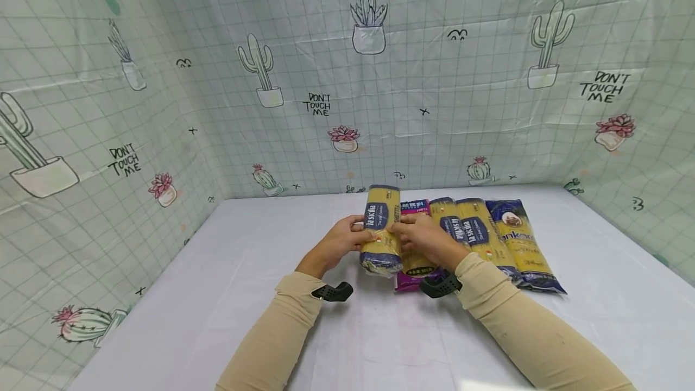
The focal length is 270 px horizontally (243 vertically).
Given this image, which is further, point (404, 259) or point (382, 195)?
point (382, 195)

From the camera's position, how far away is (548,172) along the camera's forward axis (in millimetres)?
706

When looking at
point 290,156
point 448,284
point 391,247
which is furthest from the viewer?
point 290,156

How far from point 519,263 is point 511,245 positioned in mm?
50

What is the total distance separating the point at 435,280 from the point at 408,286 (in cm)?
5.0

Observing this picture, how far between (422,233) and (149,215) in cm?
52.6

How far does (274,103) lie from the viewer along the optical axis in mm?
645

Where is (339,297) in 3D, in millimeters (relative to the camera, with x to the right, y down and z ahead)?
(-7, 185, 435)

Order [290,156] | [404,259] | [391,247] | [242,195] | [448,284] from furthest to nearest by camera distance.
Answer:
[242,195] → [290,156] → [404,259] → [391,247] → [448,284]

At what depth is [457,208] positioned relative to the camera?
2.117 feet

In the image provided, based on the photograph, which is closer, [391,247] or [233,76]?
[391,247]

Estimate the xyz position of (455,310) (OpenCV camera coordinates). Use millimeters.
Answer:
(191, 216, 453)

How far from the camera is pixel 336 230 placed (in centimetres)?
48.6

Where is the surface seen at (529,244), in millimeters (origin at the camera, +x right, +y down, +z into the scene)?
(366, 105, 523)

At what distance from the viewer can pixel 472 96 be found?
0.579 metres

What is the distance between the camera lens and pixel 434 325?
434mm

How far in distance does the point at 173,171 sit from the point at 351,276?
18.78 inches

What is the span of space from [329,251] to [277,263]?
20.2 centimetres

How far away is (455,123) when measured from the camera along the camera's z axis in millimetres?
632

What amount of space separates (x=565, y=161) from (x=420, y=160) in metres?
0.349

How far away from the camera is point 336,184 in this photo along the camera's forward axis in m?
0.795

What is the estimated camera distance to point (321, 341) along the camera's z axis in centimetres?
42.5

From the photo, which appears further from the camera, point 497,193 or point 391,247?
point 497,193
